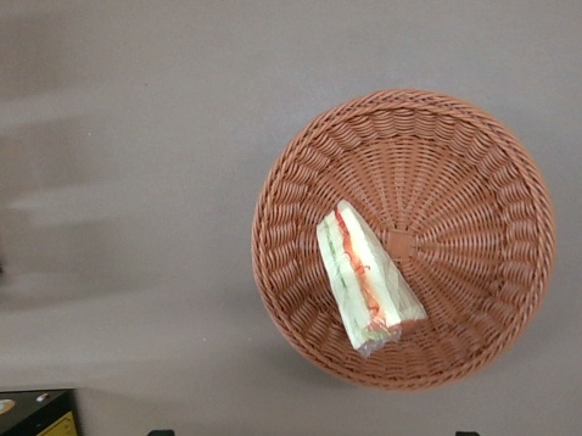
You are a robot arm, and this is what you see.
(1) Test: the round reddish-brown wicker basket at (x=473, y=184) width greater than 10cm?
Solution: yes
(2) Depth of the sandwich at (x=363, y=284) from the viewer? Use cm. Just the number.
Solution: 42.0
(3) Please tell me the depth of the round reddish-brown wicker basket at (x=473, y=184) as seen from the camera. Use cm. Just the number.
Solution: 48.0
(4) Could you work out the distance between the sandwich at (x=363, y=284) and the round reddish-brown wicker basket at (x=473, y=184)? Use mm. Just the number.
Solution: 163
